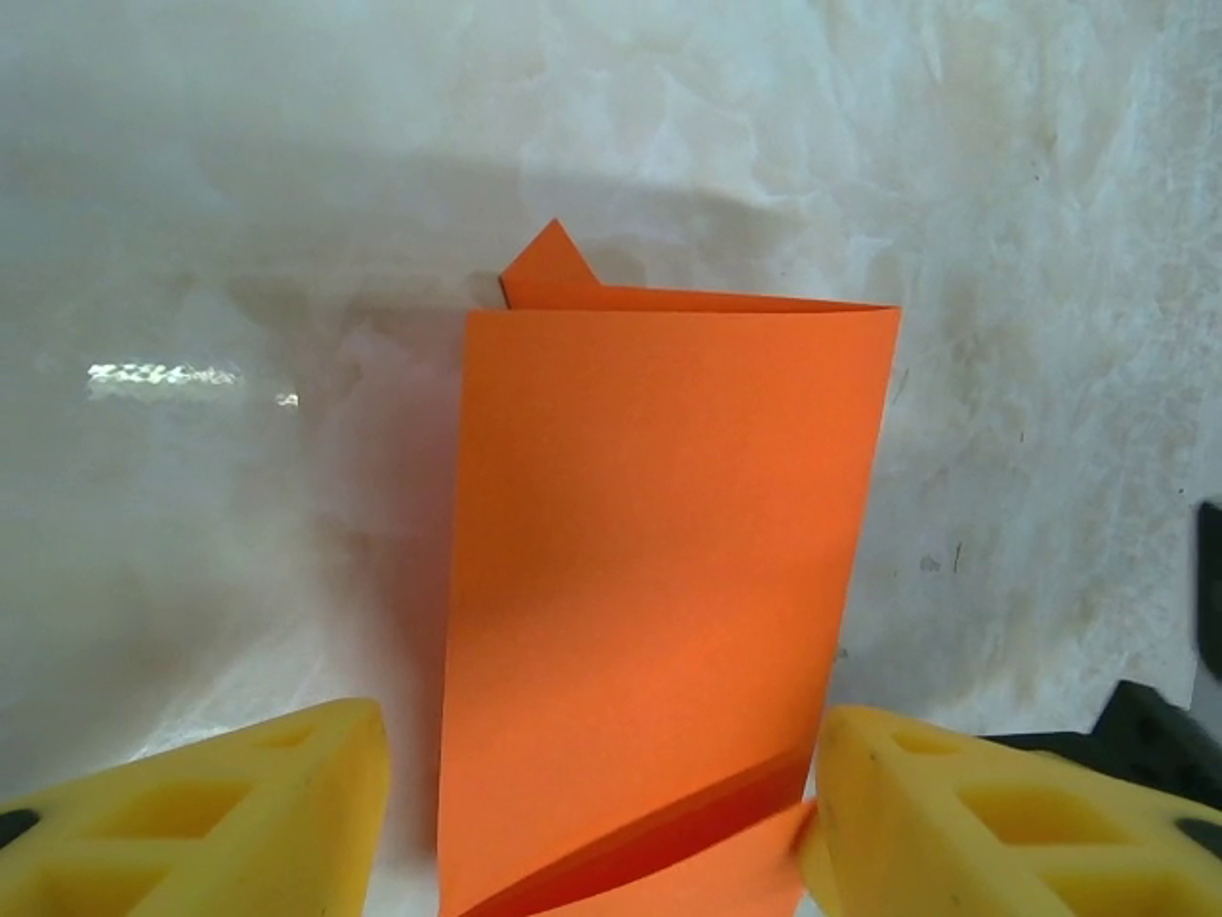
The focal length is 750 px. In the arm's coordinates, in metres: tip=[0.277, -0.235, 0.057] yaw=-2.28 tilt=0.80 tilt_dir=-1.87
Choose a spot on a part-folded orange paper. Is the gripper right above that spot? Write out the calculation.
Part-folded orange paper: pixel (592, 702)
Spot straight below the gripper: (513, 687)
Offset right in the picture ≈ 0.014 m
Offset up in the picture ≈ -0.006 m
Picture right, in the arm's axes = (cos(yaw), sin(yaw)) = (cos(-2.28), sin(-2.28)) = (-0.651, -0.759)
Picture up, in the arm's axes = (-sin(yaw), cos(yaw)) = (0.759, -0.651)
Move = offset right * picture right + offset up * picture up = 0.014 * (-0.651, -0.759) + (-0.006) * (0.759, -0.651) = (-0.014, -0.007) m
New position = tip + move = (0.277, -0.235) + (-0.014, -0.007) = (0.263, -0.242) m
Distance to move = sqrt((-0.014)^2 + (-0.007)^2) = 0.016 m
Lined up (within 0.02 m)? 0.016 < 0.02, so yes
